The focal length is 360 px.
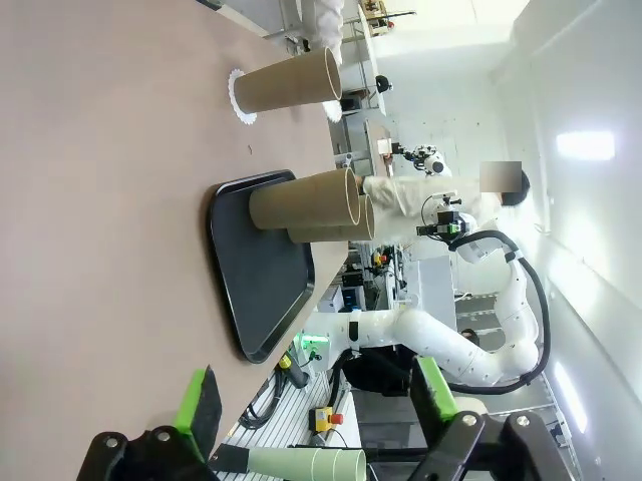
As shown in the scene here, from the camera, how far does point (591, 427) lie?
2.526 meters

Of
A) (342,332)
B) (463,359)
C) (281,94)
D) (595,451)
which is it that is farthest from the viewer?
(595,451)

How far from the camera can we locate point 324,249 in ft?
2.981

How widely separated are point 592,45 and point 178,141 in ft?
11.353

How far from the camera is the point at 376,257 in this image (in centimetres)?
260.4

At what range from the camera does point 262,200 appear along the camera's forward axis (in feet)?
1.775

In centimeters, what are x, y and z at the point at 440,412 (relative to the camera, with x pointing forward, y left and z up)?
(10.1, -3.8, -5.3)

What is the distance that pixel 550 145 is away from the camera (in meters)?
3.411

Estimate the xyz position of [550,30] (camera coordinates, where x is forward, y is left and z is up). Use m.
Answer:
(2.764, -2.421, 2.245)

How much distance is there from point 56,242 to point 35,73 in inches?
5.60

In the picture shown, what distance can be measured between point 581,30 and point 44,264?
379.0 centimetres

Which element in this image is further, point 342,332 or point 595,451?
point 595,451

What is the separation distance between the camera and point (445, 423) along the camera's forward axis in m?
0.097

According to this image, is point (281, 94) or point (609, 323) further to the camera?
point (609, 323)

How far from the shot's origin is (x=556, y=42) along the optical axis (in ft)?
8.928

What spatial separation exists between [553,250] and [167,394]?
441.3cm

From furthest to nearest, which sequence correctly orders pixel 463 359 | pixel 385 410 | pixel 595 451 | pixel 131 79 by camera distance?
pixel 385 410 > pixel 595 451 > pixel 463 359 > pixel 131 79

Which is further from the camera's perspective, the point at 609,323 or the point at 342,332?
the point at 609,323

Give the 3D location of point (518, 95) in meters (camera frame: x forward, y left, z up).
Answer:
(4.064, -2.660, 1.993)

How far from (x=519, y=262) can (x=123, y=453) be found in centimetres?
115.2

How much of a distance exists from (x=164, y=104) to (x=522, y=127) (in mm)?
4974

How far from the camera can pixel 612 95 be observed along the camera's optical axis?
206.6 cm

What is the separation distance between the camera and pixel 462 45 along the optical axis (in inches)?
138.47
